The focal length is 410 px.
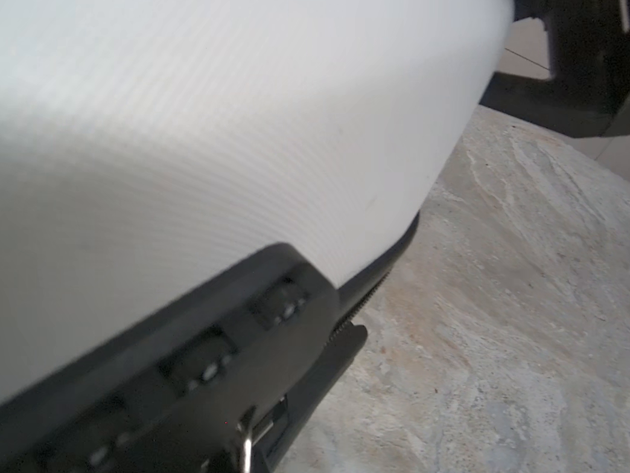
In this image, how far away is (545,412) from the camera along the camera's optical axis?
280 mm

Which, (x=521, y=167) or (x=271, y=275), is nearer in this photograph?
(x=271, y=275)

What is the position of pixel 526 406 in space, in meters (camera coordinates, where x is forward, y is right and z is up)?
(0.279, 0.123, -0.095)

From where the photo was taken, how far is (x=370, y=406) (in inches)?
9.61

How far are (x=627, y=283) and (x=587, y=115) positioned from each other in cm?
29.0

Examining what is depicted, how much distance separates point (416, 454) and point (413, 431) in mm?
11

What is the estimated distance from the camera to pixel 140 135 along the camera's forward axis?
5.2 centimetres

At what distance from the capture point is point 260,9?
2.46 inches

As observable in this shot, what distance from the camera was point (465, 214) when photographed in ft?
1.360

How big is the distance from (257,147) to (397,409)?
0.216 m

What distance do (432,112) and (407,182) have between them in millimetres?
19

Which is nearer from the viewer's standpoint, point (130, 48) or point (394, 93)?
point (130, 48)

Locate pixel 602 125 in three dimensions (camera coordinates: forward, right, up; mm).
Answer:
(173, 102, 38)

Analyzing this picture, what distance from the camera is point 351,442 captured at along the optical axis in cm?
22.6

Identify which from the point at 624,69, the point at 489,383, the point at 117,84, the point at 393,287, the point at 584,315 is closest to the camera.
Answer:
the point at 117,84

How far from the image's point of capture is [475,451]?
24.7cm

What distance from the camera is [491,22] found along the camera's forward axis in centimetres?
12.4

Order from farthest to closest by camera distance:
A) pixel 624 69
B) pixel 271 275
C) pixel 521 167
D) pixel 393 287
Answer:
pixel 521 167 > pixel 393 287 > pixel 624 69 > pixel 271 275

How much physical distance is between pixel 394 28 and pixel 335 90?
2.2 cm

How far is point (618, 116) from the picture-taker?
16.9 centimetres

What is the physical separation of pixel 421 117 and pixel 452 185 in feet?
1.162

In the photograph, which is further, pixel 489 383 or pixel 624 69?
pixel 489 383

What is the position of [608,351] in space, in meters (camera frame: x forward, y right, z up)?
(0.337, 0.200, -0.074)
